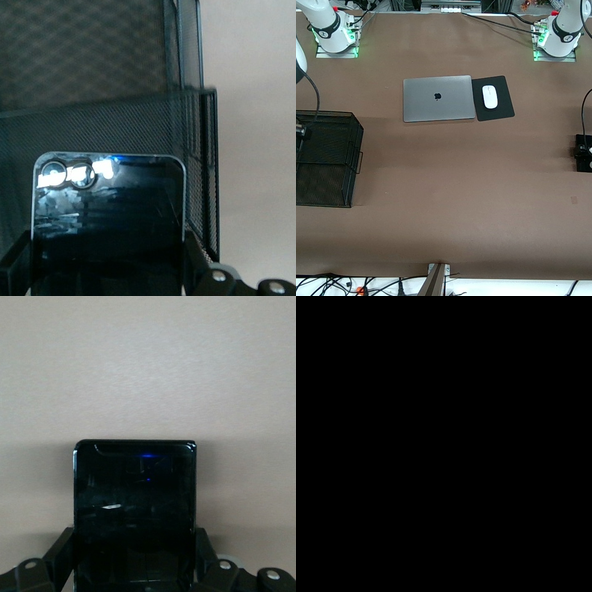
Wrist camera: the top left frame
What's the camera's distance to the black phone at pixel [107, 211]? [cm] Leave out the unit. 14
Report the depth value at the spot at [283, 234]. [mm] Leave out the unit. 550
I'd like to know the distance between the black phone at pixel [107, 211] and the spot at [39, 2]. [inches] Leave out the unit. 13
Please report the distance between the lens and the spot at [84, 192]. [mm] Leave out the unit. 136
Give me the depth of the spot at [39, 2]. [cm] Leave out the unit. 35
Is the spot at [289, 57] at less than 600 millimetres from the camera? yes
